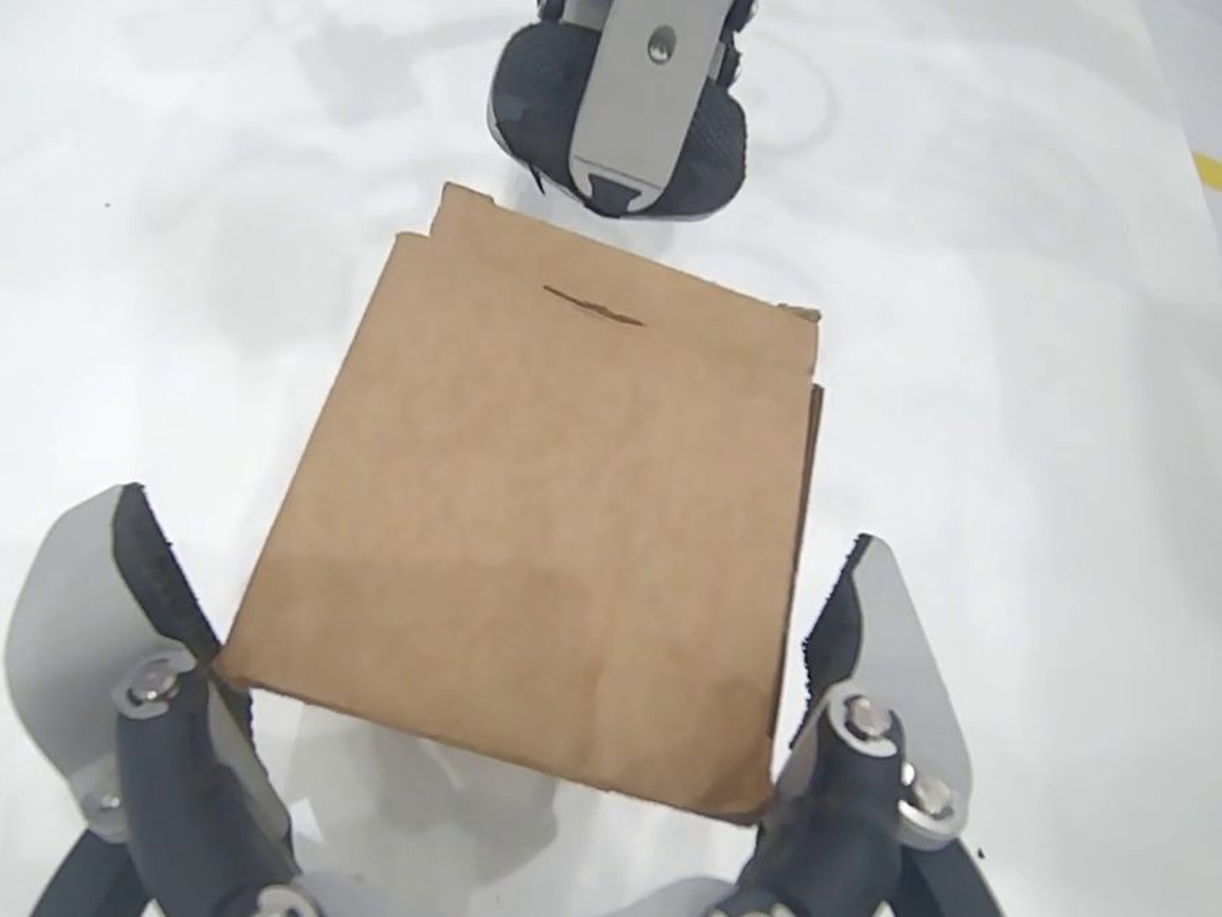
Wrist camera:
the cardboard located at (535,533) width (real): 0.080 m
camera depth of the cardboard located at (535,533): 0.098 m
